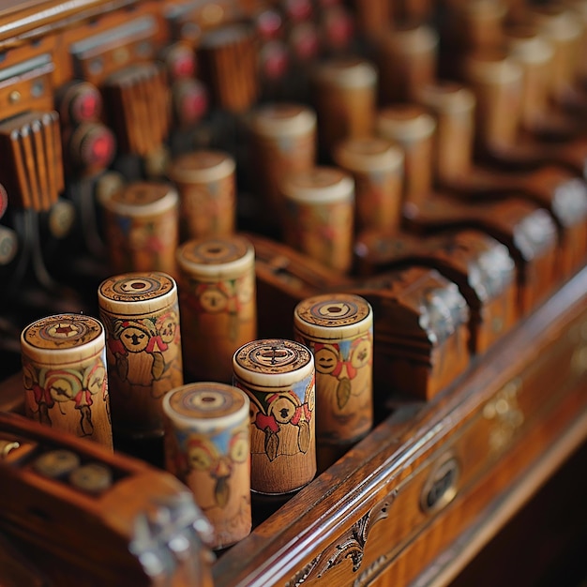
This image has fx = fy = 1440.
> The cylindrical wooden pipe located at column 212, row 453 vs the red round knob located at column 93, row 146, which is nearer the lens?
The cylindrical wooden pipe
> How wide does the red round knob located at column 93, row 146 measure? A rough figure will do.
2 cm
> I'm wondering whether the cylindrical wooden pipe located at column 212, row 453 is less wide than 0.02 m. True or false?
False
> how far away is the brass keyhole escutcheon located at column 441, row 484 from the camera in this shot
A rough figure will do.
59 cm
